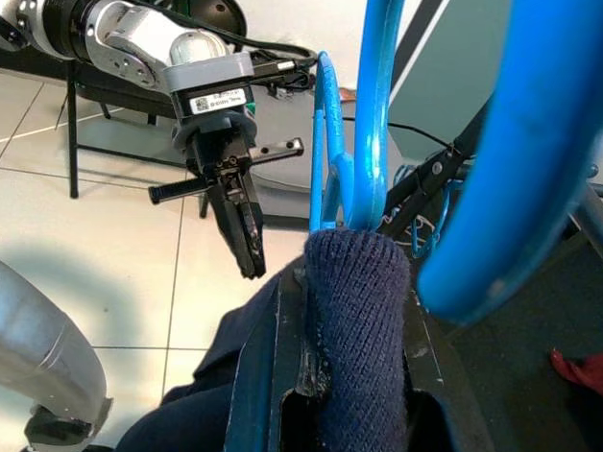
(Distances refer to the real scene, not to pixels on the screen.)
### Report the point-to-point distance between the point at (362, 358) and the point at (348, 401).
7 mm

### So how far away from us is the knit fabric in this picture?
66 mm

